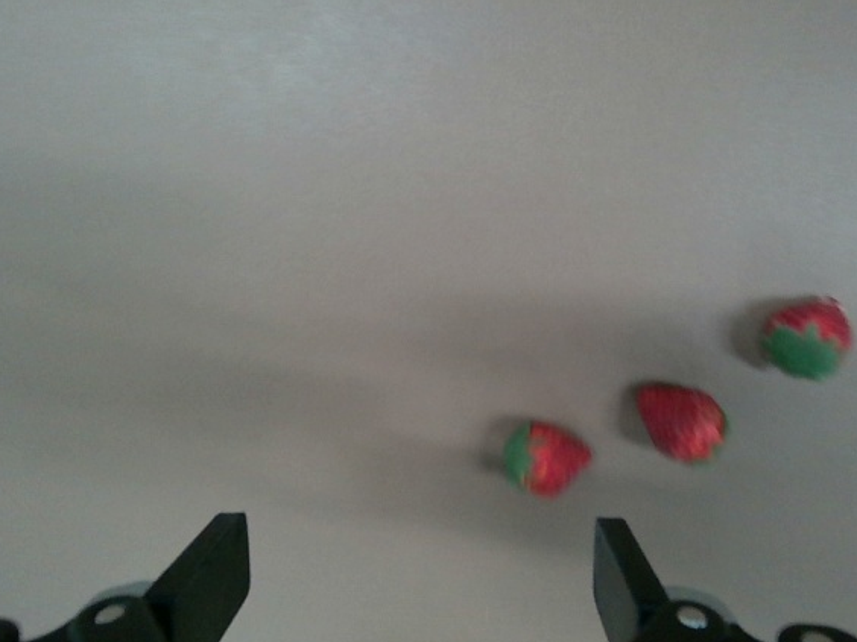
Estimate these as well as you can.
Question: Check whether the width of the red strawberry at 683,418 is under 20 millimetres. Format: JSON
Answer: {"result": false}

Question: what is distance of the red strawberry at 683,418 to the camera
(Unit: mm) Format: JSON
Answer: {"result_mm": 242}

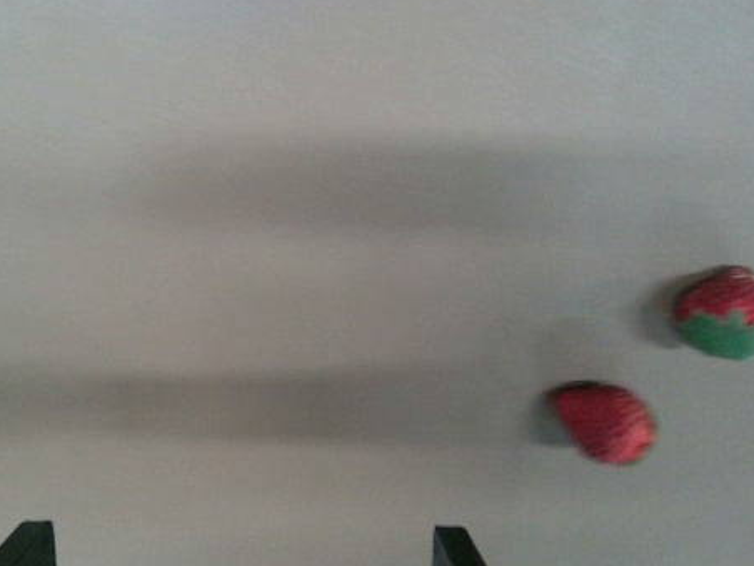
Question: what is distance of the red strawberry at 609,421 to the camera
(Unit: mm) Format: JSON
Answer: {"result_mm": 260}

